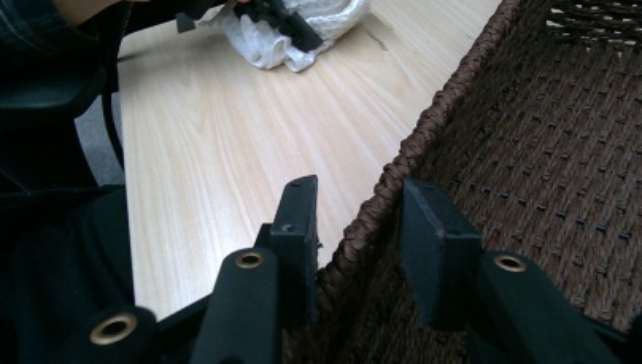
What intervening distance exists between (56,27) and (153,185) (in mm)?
153

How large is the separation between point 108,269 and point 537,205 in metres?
0.341

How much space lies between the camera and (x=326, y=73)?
0.326 meters

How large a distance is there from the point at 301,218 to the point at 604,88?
275mm

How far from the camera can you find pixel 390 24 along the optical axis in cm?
36.1

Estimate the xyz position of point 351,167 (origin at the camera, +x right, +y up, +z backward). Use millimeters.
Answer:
(23, 11, -258)

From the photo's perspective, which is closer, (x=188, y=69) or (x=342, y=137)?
(x=342, y=137)

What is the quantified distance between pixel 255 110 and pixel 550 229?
239 mm

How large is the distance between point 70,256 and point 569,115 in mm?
419

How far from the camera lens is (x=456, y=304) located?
2.96 inches

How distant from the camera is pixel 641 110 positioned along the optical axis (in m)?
0.228

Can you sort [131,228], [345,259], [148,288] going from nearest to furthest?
[345,259] → [148,288] → [131,228]

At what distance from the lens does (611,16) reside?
25.6cm

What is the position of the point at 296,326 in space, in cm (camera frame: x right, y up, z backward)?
(-0.6, -3.3, -7.9)

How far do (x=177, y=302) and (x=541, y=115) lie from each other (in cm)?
27.3

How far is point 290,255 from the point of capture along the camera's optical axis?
75 mm

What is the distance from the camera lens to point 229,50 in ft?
1.209

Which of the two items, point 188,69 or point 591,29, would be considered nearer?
point 591,29

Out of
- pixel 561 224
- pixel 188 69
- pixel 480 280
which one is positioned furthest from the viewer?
pixel 188 69

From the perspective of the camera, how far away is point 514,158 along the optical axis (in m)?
0.222

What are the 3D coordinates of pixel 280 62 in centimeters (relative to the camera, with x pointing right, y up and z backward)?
(-3.9, 11.6, -33.6)

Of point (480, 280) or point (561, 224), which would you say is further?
point (561, 224)

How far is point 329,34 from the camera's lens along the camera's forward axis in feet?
1.076
